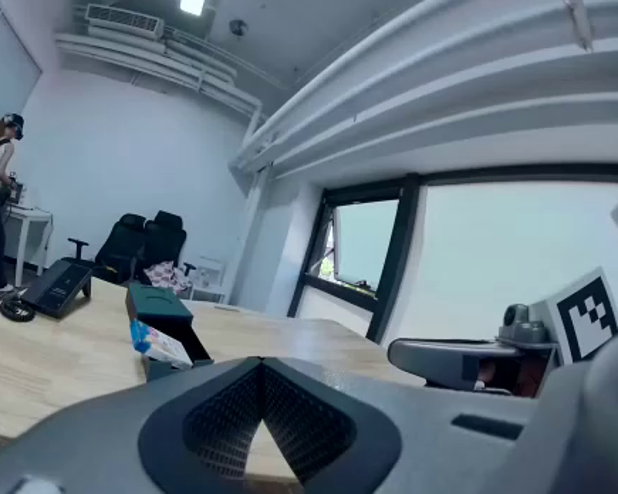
[request] Nearer to camera: the surface at <289, 84>, or the surface at <273, 149>?
[reply] surface at <273, 149>
[request] Point to any container, then give the depth in m.
[reply] <155, 307>, 0.46 meters
